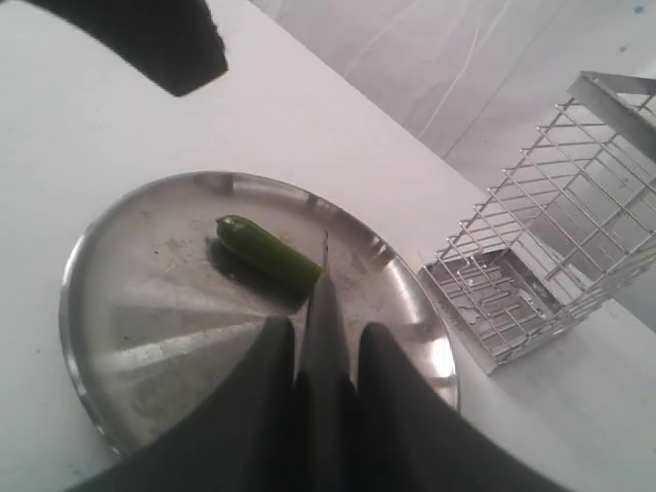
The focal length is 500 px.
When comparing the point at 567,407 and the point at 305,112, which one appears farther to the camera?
the point at 305,112

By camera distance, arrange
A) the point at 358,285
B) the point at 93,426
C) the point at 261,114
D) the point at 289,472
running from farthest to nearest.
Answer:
the point at 261,114, the point at 358,285, the point at 93,426, the point at 289,472

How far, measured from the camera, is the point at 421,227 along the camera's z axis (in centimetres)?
51.0

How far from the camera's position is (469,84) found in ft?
2.170

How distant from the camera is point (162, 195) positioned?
34.7 cm

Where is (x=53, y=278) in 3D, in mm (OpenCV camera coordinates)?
(-154, 31, 288)

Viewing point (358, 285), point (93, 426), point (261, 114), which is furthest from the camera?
point (261, 114)

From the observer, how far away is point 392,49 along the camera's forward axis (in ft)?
2.319

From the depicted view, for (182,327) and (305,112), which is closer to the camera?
(182,327)

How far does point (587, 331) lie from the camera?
49.2 centimetres

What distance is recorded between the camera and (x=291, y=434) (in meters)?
0.070

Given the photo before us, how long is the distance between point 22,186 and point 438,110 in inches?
20.48

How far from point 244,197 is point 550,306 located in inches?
12.20

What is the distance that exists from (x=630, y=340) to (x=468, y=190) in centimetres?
23.4

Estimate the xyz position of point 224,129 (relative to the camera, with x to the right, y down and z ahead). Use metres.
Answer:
(-0.098, -0.091, 0.488)

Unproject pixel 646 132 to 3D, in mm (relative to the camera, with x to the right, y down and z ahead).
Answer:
(187, -53, 299)

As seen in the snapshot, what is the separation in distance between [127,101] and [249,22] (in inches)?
13.41

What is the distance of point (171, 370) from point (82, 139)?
0.217 m

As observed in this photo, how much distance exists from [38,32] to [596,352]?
595 millimetres

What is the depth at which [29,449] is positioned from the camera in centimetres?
22.0

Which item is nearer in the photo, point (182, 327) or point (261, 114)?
point (182, 327)

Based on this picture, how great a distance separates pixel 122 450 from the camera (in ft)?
0.734

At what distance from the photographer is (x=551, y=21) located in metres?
0.590
